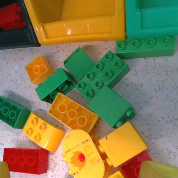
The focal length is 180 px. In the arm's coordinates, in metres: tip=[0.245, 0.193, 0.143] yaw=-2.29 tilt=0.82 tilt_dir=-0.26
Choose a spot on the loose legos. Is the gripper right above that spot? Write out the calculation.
Loose legos: pixel (73, 113)
Where the gripper would land: (115, 160)
Gap right in the image ~ -0.053 m
Gap up in the image ~ 0.056 m
Image right, in the arm's axes = (cos(yaw), sin(yaw)) = (cos(-2.29), sin(-2.29)) = (-0.659, -0.752)
Image up, in the arm's axes = (-sin(yaw), cos(yaw)) = (0.752, -0.659)
Move = gap right * image right + gap up * image up = -0.053 * (-0.659, -0.752) + 0.056 * (0.752, -0.659) = (0.077, 0.003) m
New position = tip + move = (0.245, 0.193) + (0.077, 0.003) = (0.322, 0.196) m
Length of the move = sqrt(0.077**2 + 0.003**2) = 0.077 m
Lined up (within 0.02 m)? 0.077 >= 0.02, so no
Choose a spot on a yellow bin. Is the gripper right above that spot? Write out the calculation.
Yellow bin: pixel (75, 24)
Where the gripper would land: (115, 160)
Gap right in the image ~ -0.035 m
Gap up in the image ~ 0.160 m
Image right, in the arm's axes = (cos(yaw), sin(yaw)) = (cos(-2.29), sin(-2.29)) = (-0.659, -0.752)
Image up, in the arm's axes = (-sin(yaw), cos(yaw)) = (0.752, -0.659)
Move = gap right * image right + gap up * image up = -0.035 * (-0.659, -0.752) + 0.160 * (0.752, -0.659) = (0.143, -0.079) m
New position = tip + move = (0.245, 0.193) + (0.143, -0.079) = (0.388, 0.114) m
Length of the move = sqrt(0.143**2 + (-0.079)**2) = 0.163 m
Lined up (within 0.02 m)? 0.163 >= 0.02, so no
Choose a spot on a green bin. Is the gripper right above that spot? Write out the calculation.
Green bin: pixel (171, 22)
Where the gripper would land: (115, 160)
Gap right in the image ~ 0.067 m
Gap up in the image ~ 0.133 m
Image right, in the arm's axes = (cos(yaw), sin(yaw)) = (cos(-2.29), sin(-2.29)) = (-0.659, -0.752)
Image up, in the arm's axes = (-sin(yaw), cos(yaw)) = (0.752, -0.659)
Move = gap right * image right + gap up * image up = 0.067 * (-0.659, -0.752) + 0.133 * (0.752, -0.659) = (0.056, -0.138) m
New position = tip + move = (0.245, 0.193) + (0.056, -0.138) = (0.301, 0.055) m
Length of the move = sqrt(0.056**2 + (-0.138)**2) = 0.149 m
Lined up (within 0.02 m)? 0.149 >= 0.02, so no
